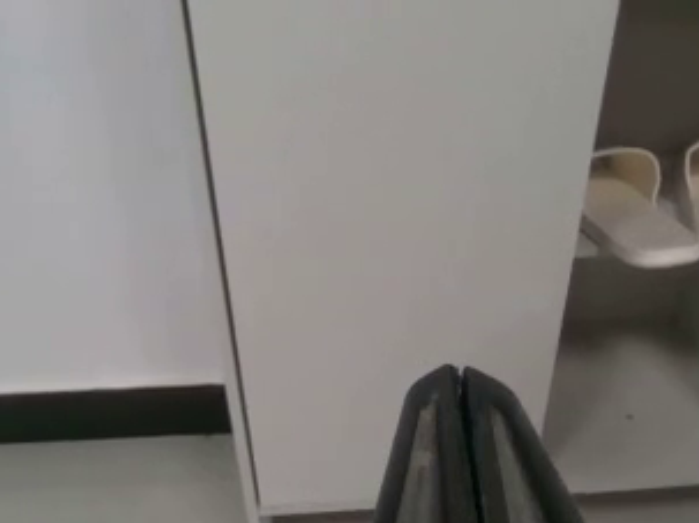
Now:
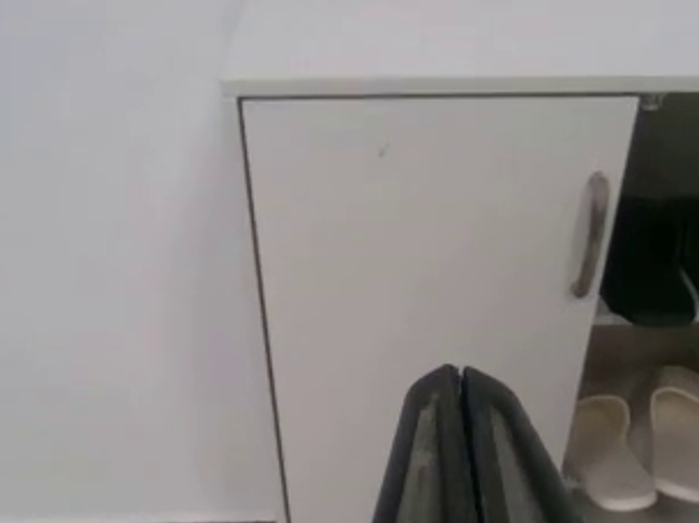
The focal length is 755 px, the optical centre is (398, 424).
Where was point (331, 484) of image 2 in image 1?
[276, 207]
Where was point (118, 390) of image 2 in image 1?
[22, 195]
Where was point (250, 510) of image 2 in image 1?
[196, 372]
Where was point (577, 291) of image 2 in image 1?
out of view
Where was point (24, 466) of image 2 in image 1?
out of view
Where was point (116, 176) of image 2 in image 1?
out of view
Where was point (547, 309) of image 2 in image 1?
out of view
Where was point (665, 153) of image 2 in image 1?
out of view
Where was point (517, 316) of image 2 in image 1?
out of view
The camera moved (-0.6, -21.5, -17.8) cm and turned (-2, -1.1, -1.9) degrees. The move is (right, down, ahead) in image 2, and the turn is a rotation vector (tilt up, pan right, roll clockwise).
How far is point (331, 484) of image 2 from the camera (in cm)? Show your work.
Match in image 1: (276, 207)
Lens distortion: small
With the camera's turn undone = (276, 207) rotated by (2, 1.1, 1.9) degrees = (297, 175)
Shift in y = 175 − 484 = -309 px
Pixels from centre = 175 − 424 = -249 px
Depth = (focal length × move down − pixels from centre × move ahead) ÷ shift = (755 × (-21.5) − (-249) × (-17.8)) ÷ (-309) = (-16232.5 − 4432.2) ÷ (-309) = -20664.7 ÷ (-309) = 66.9 cm
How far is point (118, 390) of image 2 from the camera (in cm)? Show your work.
Match in image 1: (22, 195)
Lens distortion: small
With the camera's turn undone = (22, 195) rotated by (2, 1.1, 1.9) degrees = (44, 156)
Shift in y = 156 − 390 = -234 px
Pixels from centre = 156 − 424 = -268 px
Depth = (focal length × move down − pixels from centre × move ahead) ÷ shift = (755 × (-21.5) − (-268) × (-17.8)) ÷ (-234) = (-16232.5 − 4770.4) ÷ (-234) = -21002.9 ÷ (-234) = 89.8 cm
